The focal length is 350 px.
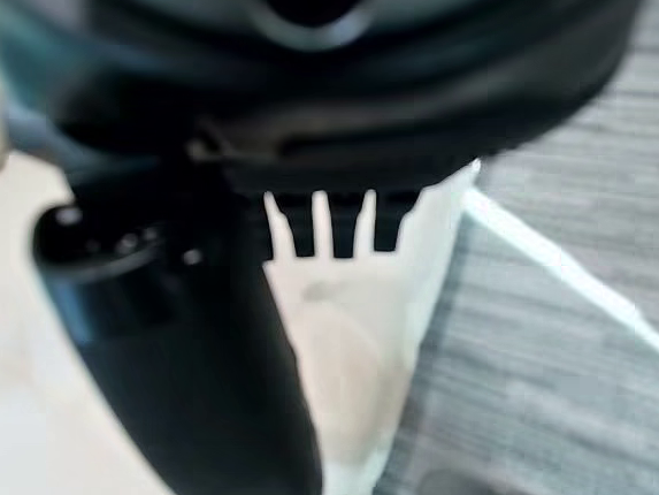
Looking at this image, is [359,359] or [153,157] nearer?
[153,157]

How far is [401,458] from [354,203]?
573 mm

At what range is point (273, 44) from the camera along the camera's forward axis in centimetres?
4.6

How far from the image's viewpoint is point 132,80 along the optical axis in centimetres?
4.8

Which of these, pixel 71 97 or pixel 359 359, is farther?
pixel 359 359

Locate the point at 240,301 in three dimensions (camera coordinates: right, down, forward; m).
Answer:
(-0.018, 0.011, 0.073)

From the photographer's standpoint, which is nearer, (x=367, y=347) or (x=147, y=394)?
(x=147, y=394)

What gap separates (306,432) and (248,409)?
0.084ft

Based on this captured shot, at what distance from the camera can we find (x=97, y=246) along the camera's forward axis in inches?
2.59

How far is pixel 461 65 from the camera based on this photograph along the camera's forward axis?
0.049m

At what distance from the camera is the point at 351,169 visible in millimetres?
65

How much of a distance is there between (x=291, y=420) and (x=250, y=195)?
59 millimetres

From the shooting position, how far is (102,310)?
0.062 metres

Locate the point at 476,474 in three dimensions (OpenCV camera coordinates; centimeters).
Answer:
(22.0, 34.1, 50.7)

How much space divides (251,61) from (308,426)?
3.56 inches

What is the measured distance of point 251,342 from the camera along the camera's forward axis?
0.248 ft

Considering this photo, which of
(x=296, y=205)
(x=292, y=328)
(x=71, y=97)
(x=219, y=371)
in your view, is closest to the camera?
(x=71, y=97)

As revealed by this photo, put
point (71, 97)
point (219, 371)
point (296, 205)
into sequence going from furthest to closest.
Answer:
point (296, 205) > point (219, 371) > point (71, 97)

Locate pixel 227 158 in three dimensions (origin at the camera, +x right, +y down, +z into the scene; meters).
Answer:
(-0.018, -0.015, 0.061)

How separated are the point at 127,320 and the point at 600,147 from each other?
841 millimetres

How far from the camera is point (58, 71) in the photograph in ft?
0.159

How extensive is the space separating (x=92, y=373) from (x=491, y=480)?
607 mm

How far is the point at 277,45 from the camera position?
0.046m
